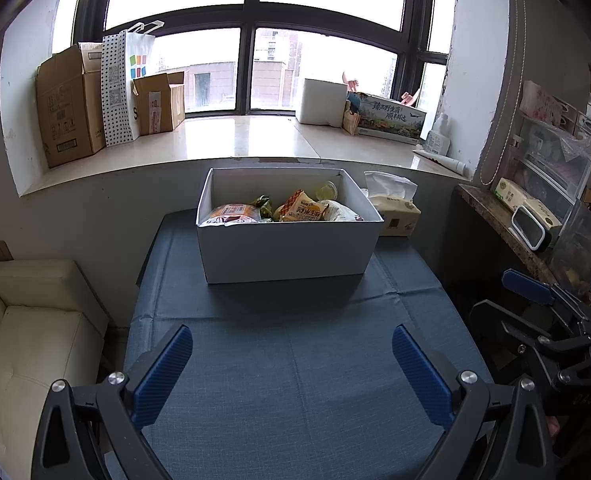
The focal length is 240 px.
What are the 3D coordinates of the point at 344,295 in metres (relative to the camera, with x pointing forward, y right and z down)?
(0.402, 0.083, 0.094)

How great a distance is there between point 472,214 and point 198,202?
936 mm

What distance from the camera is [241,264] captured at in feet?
1.22

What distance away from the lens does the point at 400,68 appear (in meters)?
0.86

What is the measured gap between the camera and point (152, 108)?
0.62 meters

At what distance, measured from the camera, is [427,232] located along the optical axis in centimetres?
76.3

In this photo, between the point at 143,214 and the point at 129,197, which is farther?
the point at 143,214

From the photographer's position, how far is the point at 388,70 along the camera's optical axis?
906mm

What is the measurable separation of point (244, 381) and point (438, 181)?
2.357 feet

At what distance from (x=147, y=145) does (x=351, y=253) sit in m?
0.63

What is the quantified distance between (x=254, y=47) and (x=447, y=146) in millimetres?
846

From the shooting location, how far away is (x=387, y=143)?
789 mm

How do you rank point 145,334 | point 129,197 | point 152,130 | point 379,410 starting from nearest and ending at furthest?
point 379,410 → point 145,334 → point 129,197 → point 152,130

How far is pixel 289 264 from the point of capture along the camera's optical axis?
1.286 ft

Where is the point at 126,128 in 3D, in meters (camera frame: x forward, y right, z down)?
(0.589, -0.544, -0.371)

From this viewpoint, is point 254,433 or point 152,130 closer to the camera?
point 254,433

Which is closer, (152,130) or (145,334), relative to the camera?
(145,334)

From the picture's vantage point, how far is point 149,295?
352 millimetres

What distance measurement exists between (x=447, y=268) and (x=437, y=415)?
108.5 cm

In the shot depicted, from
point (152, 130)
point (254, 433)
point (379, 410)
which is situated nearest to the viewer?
point (254, 433)

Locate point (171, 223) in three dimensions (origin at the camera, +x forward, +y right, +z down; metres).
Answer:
(0.509, -0.285, -0.040)

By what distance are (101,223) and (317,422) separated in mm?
674

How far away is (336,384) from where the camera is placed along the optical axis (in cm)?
27.9
